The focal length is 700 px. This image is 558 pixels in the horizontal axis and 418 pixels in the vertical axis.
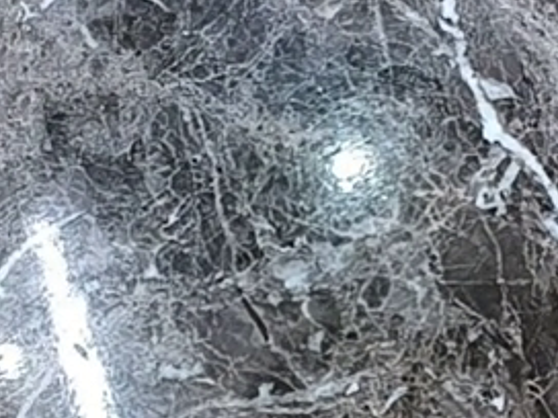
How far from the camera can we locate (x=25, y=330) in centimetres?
24.9

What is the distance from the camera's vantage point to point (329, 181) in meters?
0.241

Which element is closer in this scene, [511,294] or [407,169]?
[511,294]

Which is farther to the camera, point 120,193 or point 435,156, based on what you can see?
point 120,193

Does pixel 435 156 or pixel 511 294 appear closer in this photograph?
pixel 511 294

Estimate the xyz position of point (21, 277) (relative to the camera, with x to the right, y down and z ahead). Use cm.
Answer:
(-10.0, 2.5, 26.0)

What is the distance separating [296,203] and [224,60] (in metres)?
0.072

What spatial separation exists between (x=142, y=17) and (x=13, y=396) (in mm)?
166

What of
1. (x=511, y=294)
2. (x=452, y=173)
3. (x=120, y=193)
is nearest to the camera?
(x=511, y=294)

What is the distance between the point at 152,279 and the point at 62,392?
0.052 metres

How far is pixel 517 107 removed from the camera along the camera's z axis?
0.233 metres

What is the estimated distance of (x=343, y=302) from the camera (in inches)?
8.72

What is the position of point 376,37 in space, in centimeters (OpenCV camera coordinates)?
(3.6, -6.5, 26.0)

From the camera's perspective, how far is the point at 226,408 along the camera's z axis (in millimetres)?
217

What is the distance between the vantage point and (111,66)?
0.953 ft

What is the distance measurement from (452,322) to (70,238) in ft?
0.472

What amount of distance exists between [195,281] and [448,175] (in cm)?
9.3

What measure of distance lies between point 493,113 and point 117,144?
142 mm

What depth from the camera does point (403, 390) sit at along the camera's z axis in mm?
205

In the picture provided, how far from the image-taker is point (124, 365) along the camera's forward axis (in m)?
0.233

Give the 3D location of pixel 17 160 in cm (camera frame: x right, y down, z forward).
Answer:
(-11.1, -2.1, 28.4)

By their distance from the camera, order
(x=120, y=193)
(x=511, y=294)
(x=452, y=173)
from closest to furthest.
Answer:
1. (x=511, y=294)
2. (x=452, y=173)
3. (x=120, y=193)

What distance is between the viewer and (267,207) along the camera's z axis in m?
0.243
